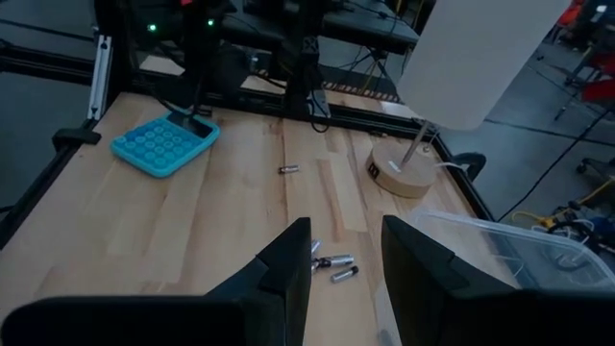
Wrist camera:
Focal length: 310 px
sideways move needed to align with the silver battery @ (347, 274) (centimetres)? right by 3.9
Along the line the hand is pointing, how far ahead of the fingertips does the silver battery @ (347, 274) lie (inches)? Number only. 10.4
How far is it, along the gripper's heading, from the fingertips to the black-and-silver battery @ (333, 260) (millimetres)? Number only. 278
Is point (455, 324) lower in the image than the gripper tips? yes
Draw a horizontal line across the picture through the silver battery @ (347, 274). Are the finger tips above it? yes
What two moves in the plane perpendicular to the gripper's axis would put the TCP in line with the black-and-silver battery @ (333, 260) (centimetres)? right by 2.1, down by 21.5
